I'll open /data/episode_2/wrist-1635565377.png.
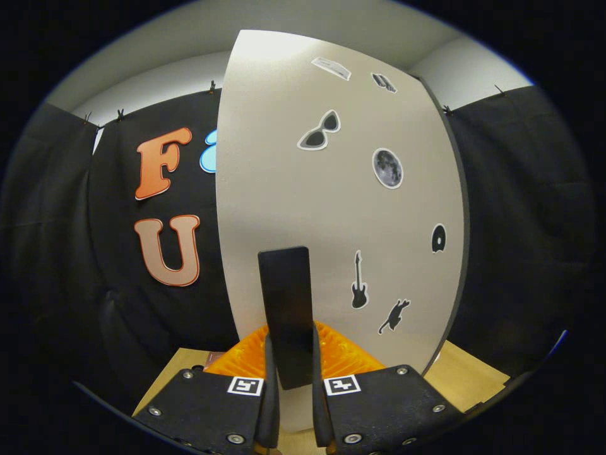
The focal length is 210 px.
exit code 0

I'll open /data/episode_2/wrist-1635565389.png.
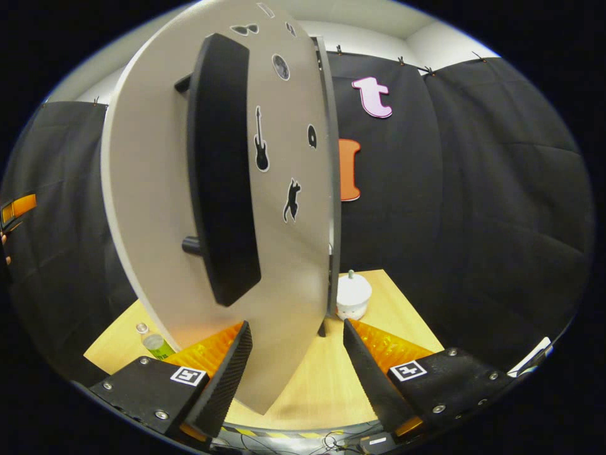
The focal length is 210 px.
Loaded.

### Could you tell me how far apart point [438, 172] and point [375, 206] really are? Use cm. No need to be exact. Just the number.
13

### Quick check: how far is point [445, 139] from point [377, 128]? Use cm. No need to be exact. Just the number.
12

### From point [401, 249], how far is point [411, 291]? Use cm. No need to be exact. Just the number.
11

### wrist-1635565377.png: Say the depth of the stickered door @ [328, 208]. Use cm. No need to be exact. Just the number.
18

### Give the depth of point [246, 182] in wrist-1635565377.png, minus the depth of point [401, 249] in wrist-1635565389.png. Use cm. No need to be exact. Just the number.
-13

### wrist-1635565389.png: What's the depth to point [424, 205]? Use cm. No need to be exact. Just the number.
27

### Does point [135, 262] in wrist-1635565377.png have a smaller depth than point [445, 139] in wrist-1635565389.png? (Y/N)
N.

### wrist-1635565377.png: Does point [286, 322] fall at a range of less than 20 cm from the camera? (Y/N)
Y.

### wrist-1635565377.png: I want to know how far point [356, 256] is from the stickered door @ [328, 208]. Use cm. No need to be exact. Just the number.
6

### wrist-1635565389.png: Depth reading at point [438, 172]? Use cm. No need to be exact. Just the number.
26

